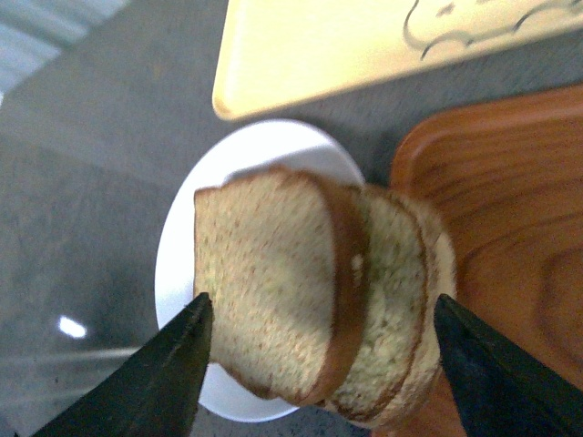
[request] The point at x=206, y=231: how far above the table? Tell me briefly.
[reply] Measured up from the table, the point at x=206, y=231 is at 66 mm.
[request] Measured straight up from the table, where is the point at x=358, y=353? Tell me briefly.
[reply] Measured up from the table, the point at x=358, y=353 is at 60 mm.
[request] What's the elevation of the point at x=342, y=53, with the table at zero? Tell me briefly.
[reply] The point at x=342, y=53 is 0 mm above the table.
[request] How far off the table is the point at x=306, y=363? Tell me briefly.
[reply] The point at x=306, y=363 is 75 mm above the table.
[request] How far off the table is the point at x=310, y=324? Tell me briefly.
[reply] Measured up from the table, the point at x=310, y=324 is at 77 mm.
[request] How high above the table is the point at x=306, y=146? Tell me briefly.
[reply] Relative to the table, the height of the point at x=306, y=146 is 37 mm.
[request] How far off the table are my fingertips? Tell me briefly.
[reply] The fingertips are 124 mm off the table.
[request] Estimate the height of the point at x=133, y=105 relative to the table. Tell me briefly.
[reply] Measured up from the table, the point at x=133, y=105 is at 0 mm.
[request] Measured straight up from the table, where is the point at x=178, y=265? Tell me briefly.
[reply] Relative to the table, the height of the point at x=178, y=265 is 24 mm.
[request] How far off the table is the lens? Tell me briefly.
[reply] The lens's height over the table is 211 mm.
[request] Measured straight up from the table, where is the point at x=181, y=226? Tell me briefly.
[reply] Measured up from the table, the point at x=181, y=226 is at 31 mm.
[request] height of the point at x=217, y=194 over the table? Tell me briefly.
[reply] The point at x=217, y=194 is 70 mm above the table.
